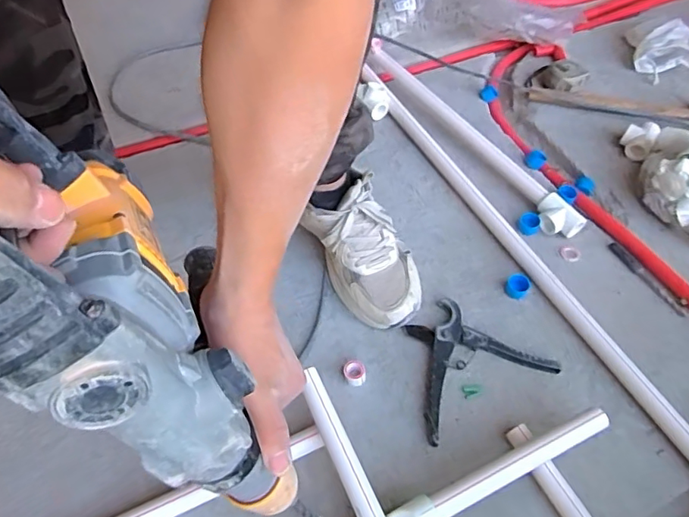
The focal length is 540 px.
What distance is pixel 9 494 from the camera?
0.577 metres

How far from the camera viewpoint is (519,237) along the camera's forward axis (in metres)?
0.770

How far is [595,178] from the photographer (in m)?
0.870

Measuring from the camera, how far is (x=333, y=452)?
54.7 centimetres

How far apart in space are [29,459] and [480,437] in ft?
1.686

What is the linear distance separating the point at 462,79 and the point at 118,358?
908mm

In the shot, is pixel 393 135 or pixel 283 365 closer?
pixel 283 365

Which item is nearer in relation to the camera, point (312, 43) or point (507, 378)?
point (312, 43)

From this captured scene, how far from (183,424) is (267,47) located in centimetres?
21.9

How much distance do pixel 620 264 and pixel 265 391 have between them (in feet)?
1.934

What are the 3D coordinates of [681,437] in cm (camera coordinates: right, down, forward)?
(37.2, 19.8, 59.8)

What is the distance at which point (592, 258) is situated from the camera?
2.522 ft

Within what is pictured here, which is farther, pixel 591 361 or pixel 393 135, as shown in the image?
pixel 393 135

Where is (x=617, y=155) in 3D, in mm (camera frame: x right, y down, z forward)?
(455, -172, 903)

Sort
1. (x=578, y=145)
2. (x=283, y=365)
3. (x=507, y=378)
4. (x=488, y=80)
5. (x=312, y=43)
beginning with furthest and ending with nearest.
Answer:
1. (x=488, y=80)
2. (x=578, y=145)
3. (x=507, y=378)
4. (x=283, y=365)
5. (x=312, y=43)

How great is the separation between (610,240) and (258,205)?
2.052ft

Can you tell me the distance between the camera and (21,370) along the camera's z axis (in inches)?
9.39

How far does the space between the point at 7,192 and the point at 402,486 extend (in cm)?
49.0

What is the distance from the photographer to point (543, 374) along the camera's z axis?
26.24 inches

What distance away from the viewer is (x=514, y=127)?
990 millimetres

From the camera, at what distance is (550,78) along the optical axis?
39.44 inches

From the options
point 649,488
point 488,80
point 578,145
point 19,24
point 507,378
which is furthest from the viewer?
point 488,80

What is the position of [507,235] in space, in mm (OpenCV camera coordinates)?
(235, -33, 780)
